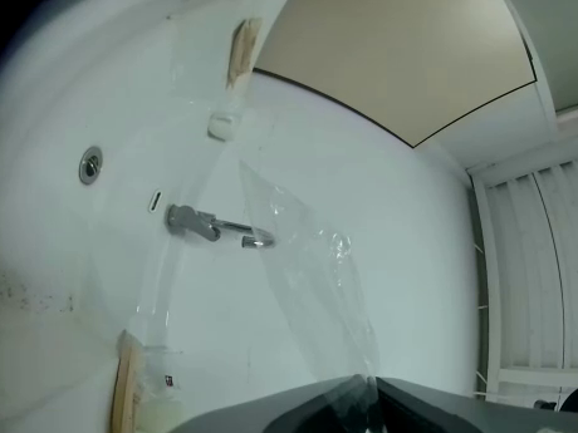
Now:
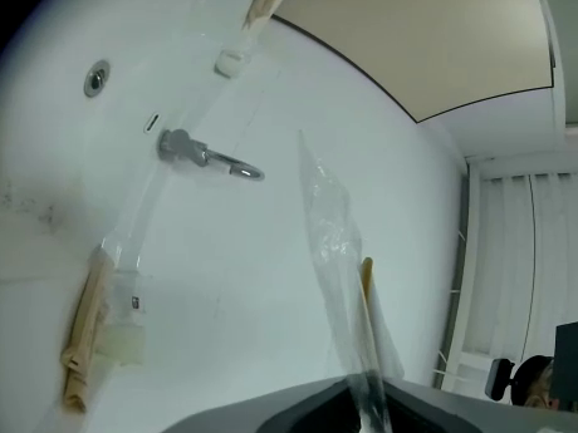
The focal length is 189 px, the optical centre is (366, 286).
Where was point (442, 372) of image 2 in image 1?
[483, 393]
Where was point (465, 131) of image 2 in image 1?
[460, 144]
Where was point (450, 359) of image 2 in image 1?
[489, 378]
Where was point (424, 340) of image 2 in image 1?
[459, 364]
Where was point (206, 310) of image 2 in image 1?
[239, 376]
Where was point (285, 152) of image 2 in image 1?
[293, 208]
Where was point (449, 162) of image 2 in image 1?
[451, 179]
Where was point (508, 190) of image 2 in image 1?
[515, 192]
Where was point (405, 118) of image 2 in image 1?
[400, 146]
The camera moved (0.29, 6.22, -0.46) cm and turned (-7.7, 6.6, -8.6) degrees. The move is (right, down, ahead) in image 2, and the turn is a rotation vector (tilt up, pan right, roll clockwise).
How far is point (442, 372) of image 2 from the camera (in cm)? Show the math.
Same point in image 1: (483, 393)
Lens distortion: too large to triangulate
Estimated depth ≈ 152.0 cm
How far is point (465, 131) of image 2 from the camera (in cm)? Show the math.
Same point in image 1: (460, 144)
Lens distortion: too large to triangulate
Estimated depth ≈ 119.6 cm
